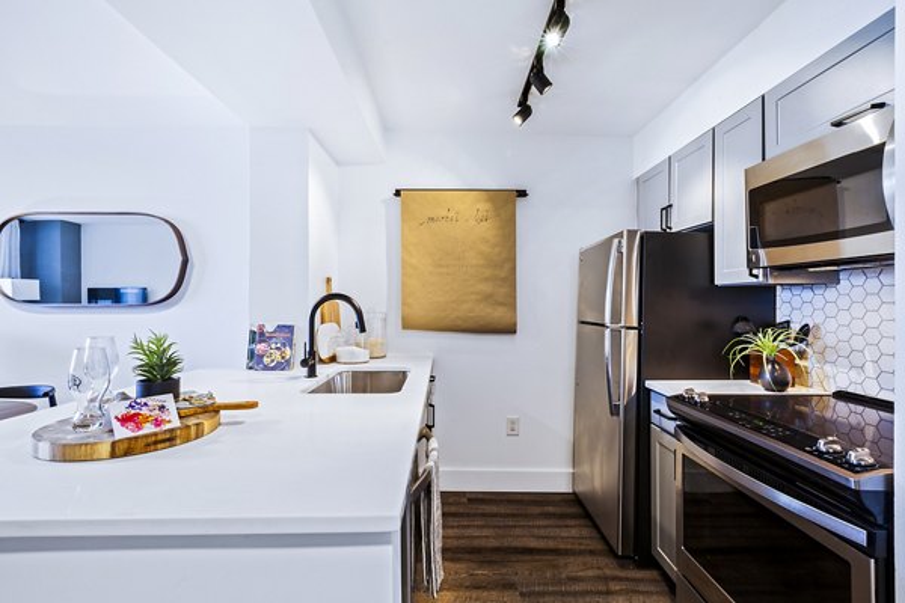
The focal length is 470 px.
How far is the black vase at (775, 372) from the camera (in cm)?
187.9
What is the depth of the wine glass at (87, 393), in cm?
112.3
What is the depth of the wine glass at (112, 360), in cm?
115.4
